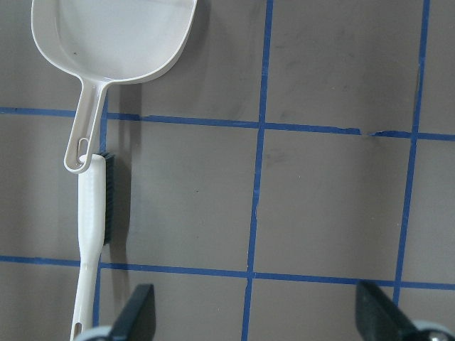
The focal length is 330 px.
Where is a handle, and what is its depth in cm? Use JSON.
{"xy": [86, 124], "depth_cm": 43.4}
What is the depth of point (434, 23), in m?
0.491
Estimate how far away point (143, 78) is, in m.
0.463
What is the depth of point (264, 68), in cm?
50.0
